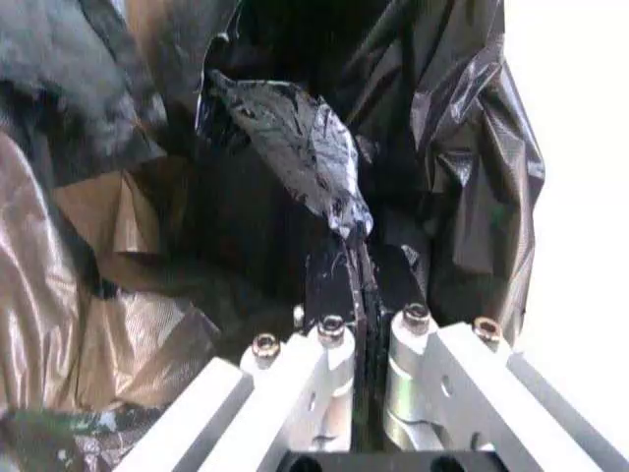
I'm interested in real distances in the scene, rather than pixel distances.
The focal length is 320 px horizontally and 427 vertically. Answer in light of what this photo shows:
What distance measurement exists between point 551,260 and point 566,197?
3.7cm

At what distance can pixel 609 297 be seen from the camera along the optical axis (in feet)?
0.776

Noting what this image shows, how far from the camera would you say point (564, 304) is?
24.5cm

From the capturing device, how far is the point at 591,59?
0.663 ft

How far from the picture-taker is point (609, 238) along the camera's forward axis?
0.226 m

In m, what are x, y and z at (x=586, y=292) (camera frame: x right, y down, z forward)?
(0.210, 0.031, 0.240)

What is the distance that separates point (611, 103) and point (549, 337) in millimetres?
135

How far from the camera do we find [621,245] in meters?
0.225

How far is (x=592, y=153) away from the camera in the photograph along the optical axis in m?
0.215

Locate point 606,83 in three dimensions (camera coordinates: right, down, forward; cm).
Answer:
(19.1, -7.5, 20.3)

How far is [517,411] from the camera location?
0.199 ft

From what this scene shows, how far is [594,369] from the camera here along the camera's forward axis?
0.829 ft

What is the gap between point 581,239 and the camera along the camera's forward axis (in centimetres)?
23.1

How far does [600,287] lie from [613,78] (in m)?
0.113

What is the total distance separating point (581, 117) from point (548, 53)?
0.130 ft

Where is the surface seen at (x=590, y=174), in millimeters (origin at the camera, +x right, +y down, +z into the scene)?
(195, -33, 219)
